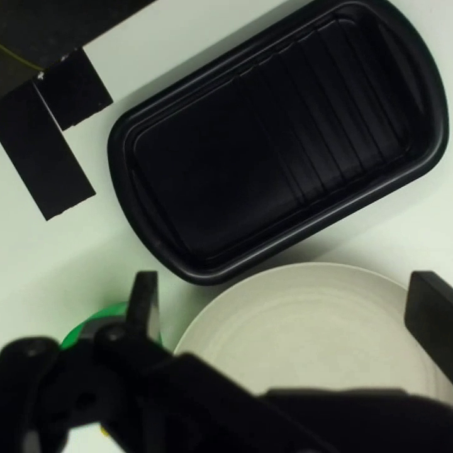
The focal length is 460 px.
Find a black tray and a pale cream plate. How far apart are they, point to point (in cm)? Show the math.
Black tray: pixel (277, 133), depth ≈ 37.1 cm
Pale cream plate: pixel (308, 334), depth ≈ 39.6 cm
Difference across the image ≈ 17.1 cm
Depth difference = 39.6 − 37.1 = 2.5 cm
Distance = √(difference across the image² + depth difference²) = √(17.1² + 2.5²) = 17.3 cm
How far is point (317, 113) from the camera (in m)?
0.367
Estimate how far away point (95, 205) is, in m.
0.388
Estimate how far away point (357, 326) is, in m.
0.393
